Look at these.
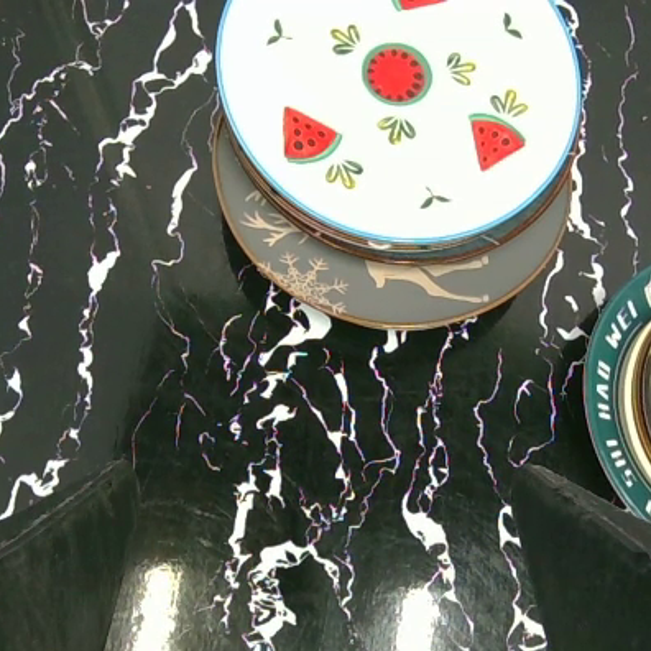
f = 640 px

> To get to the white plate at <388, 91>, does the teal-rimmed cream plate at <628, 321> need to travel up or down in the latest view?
Up
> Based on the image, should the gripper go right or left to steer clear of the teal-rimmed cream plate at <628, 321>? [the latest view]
Left
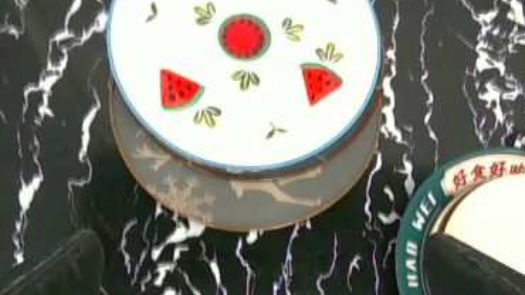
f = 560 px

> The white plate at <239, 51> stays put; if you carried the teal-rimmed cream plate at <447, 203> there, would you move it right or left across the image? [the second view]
Left
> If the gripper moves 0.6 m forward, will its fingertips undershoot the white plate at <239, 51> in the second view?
No
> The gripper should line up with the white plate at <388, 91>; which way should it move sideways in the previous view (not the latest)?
Right
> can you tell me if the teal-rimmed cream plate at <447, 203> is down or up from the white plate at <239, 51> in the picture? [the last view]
Down
